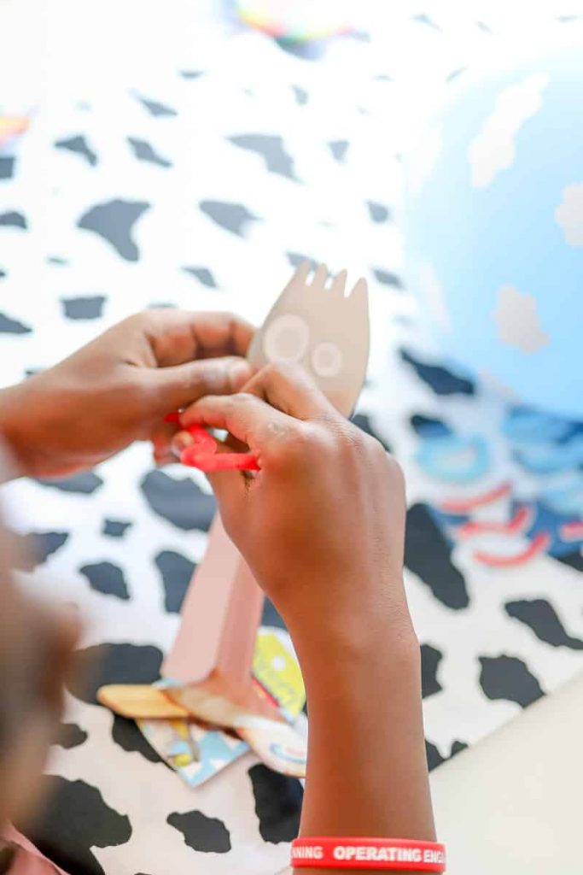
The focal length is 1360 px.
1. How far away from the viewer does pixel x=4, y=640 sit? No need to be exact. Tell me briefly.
The depth is 434 millimeters.
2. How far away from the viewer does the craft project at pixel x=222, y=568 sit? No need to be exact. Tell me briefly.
The depth is 649 millimeters.
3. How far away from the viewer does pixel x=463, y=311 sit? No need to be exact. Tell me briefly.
The depth is 738 millimeters.
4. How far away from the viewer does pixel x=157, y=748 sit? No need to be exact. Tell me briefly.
The depth is 633 millimeters.
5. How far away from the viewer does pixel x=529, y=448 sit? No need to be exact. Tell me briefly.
The depth is 800 millimeters.
